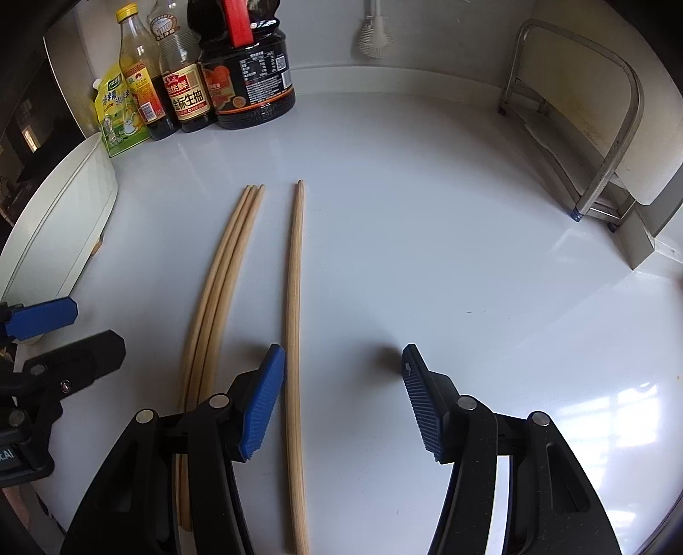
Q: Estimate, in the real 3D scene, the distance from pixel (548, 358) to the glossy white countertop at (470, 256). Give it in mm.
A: 81 mm
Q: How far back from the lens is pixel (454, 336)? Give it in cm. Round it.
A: The camera is 13 cm from pixel (454, 336).
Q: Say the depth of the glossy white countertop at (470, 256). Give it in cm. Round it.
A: That's 15 cm.
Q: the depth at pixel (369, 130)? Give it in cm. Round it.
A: 22 cm, roughly.
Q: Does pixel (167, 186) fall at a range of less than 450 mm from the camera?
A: yes
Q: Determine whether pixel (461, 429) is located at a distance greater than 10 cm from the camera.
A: no
